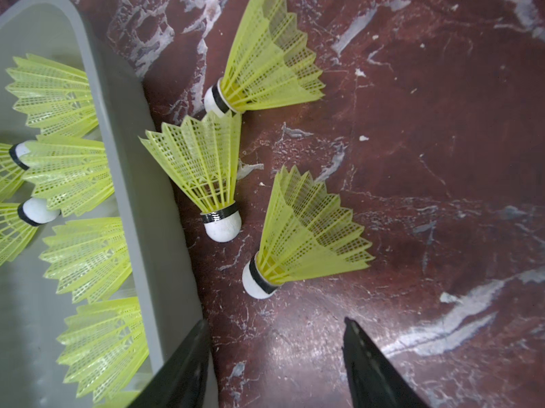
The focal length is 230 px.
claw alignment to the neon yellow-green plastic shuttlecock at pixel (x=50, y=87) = 174 mm left and 83 mm up
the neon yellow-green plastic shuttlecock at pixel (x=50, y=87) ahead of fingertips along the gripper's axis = 129 mm
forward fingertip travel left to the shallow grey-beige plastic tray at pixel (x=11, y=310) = 105 mm
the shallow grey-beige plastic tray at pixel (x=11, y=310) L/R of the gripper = left
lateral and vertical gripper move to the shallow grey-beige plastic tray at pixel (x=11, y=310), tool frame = 283 mm left and 120 mm down
